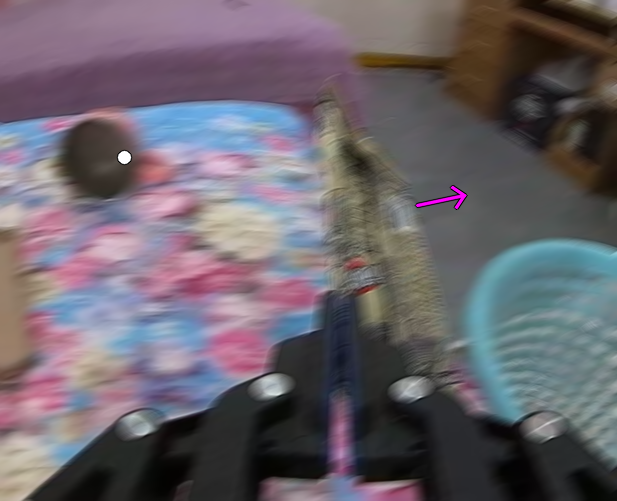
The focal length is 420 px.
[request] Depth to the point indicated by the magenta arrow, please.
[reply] roughly 53.7 in
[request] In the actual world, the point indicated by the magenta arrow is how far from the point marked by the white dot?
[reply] roughly 49.1 in
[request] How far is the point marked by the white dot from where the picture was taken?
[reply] roughly 12.8 in
